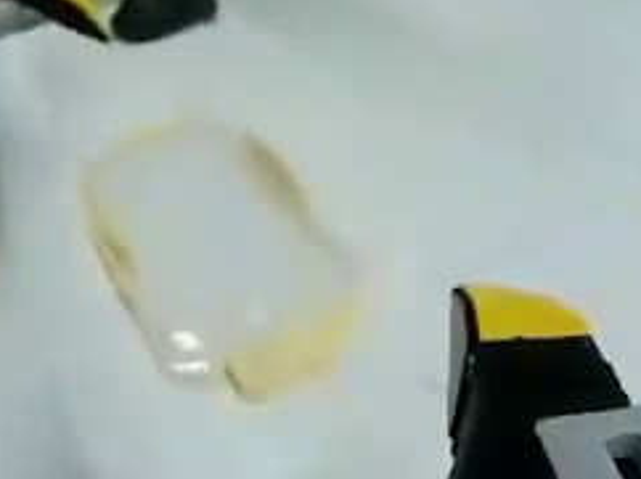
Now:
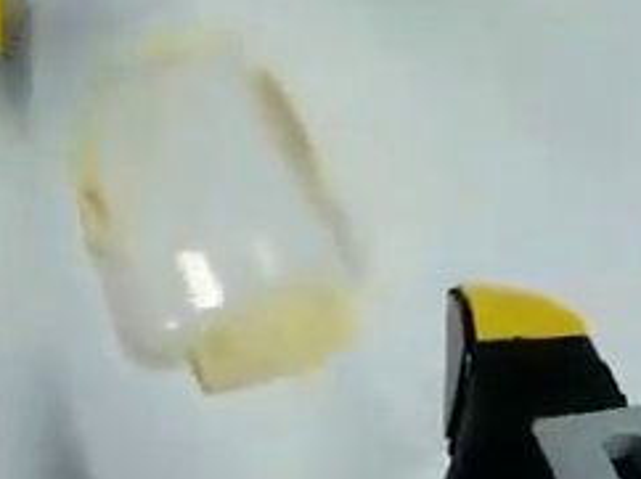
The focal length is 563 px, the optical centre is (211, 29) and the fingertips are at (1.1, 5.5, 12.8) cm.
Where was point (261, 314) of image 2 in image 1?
[277, 336]
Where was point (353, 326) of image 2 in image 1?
[362, 339]
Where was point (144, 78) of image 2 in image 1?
[139, 150]
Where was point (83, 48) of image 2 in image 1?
[77, 129]
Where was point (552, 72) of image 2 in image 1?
[505, 100]
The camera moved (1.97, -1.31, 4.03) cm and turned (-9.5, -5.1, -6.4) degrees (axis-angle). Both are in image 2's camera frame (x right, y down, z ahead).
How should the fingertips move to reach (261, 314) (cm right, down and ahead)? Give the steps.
In image 1: (277, 336)
Lens distortion: too large to triangulate
Estimated depth ≈ 20.3 cm
Right of the camera ≈ 2.0 cm
Down from the camera ≈ 11.3 cm
Offset = (right, down, depth) − fingertips = (2.0, 11.3, 20.3) − (1.1, 5.5, 12.8) = (0.9, 5.8, 7.5) cm
Between the fingers? no
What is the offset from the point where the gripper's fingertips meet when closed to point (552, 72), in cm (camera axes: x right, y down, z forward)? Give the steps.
In image 1: (505, 100)
Lens distortion: too large to triangulate
Estimated depth ≈ 30.5 cm
Right of the camera ≈ 21.2 cm
Down from the camera ≈ 2.7 cm
Offset = (right, down, depth) − fingertips = (21.2, 2.7, 30.5) − (1.1, 5.5, 12.8) = (20.1, -2.8, 17.7) cm
Between the fingers? no
